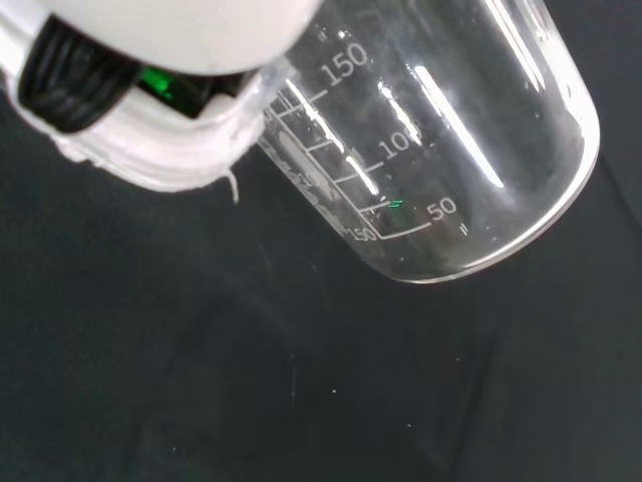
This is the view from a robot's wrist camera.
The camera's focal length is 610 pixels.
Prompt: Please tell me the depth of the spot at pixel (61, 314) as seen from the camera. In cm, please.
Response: 25.2 cm or so.

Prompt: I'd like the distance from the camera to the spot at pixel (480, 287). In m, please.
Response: It's 0.461 m away.

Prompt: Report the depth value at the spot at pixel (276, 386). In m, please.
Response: 0.327 m from the camera.

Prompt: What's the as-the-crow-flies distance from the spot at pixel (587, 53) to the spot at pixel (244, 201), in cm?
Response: approx 43.0 cm

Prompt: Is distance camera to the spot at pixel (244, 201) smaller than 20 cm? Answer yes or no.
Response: no

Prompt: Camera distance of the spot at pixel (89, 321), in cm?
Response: Roughly 26.0 cm.

